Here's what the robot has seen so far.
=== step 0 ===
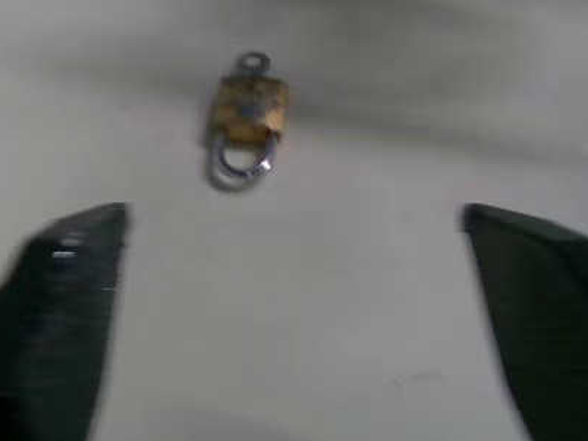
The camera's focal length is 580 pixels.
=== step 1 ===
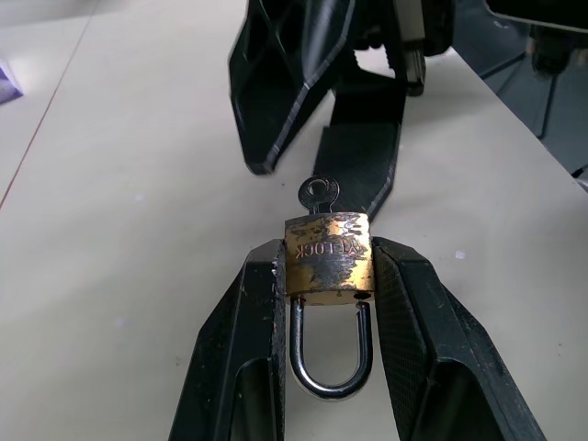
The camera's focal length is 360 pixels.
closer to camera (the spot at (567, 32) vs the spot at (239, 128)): spot at (239, 128)
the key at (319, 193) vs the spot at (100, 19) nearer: key at (319, 193)
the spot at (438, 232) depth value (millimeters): 193
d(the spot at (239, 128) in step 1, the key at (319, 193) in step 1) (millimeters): 29
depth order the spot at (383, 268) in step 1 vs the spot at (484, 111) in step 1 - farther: spot at (484, 111) in step 1
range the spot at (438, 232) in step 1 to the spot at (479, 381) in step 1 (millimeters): 147
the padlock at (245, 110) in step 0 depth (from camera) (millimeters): 184
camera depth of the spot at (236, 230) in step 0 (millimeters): 167
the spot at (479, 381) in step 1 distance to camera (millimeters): 56
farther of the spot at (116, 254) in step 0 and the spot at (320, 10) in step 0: spot at (320, 10) in step 0
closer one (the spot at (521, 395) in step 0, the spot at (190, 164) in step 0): spot at (521, 395) in step 0
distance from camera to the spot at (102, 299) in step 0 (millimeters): 83
